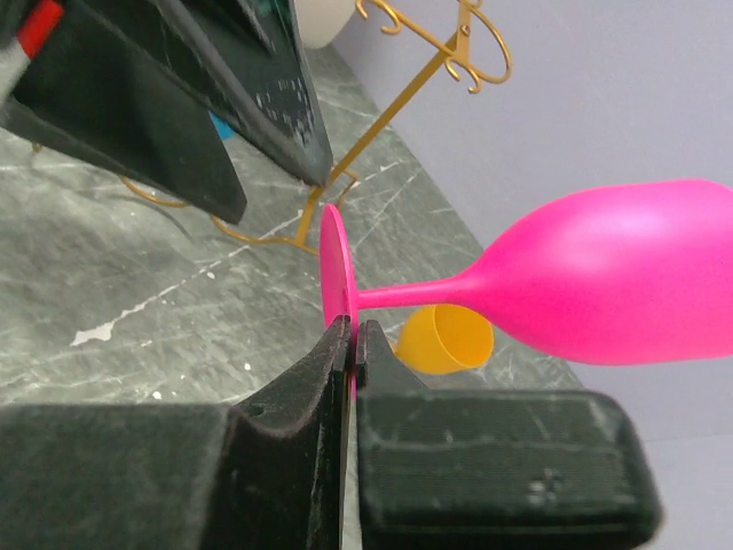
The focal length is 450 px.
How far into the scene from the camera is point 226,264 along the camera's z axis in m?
0.53

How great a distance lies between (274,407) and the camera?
0.08 m

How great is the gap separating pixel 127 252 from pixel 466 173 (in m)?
0.54

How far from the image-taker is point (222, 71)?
4.09 inches

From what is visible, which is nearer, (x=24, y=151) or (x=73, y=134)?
(x=73, y=134)

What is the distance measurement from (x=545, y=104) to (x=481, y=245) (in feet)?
0.87

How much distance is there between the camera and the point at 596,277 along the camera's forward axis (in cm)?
16.2

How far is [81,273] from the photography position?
438 millimetres

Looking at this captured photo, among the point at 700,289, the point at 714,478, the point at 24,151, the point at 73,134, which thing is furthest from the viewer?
the point at 714,478

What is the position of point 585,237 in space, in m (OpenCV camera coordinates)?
(0.078, -0.013, 0.166)

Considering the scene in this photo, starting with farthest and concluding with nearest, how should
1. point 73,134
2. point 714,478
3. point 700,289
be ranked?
point 714,478 → point 700,289 → point 73,134

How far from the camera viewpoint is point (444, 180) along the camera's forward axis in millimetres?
805

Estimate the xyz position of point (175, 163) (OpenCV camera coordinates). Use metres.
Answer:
(-0.070, -0.038, 0.158)

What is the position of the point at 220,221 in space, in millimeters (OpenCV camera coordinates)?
(-187, -60, 543)

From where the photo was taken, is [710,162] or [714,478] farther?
[714,478]

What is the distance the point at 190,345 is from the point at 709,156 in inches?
25.62

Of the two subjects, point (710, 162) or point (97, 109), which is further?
point (710, 162)

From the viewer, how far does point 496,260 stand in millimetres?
180

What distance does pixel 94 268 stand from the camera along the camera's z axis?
44.6 cm

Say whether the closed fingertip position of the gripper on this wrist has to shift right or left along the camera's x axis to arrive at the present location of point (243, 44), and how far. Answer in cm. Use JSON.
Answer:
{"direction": "left", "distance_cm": 3.1}

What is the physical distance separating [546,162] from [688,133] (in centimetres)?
18.1

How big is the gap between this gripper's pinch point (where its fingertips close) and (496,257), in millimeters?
64

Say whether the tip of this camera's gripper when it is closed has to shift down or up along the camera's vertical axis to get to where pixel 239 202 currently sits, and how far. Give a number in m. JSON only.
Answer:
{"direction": "up", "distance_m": 0.044}

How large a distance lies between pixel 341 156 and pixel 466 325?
0.35 metres

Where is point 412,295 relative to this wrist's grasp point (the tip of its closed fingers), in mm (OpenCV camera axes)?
(18, -8, 26)

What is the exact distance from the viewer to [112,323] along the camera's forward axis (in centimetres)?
43.6
